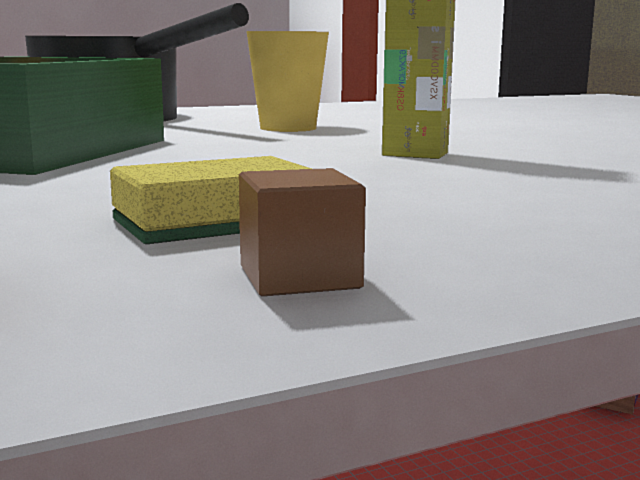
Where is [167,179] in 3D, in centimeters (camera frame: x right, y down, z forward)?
(-7.2, -2.8, 36.0)

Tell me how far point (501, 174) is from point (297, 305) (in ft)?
1.03

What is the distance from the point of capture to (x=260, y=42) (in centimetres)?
77.0

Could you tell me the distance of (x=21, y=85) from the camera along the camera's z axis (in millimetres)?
518

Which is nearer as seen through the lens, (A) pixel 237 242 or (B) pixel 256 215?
(B) pixel 256 215

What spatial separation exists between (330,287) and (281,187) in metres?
0.04

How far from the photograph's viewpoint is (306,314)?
0.869 feet

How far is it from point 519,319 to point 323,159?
1.207 feet

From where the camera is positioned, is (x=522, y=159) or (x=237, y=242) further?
(x=522, y=159)

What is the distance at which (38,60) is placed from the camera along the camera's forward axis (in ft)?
2.36

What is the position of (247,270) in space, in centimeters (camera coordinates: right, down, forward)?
(-2.9, 1.2, 30.3)

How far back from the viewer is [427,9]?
592 millimetres

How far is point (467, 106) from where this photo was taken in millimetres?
1123

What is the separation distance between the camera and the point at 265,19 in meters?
5.17

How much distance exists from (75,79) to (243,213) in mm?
327

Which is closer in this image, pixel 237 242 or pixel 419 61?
pixel 237 242

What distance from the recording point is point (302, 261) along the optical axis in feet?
0.93
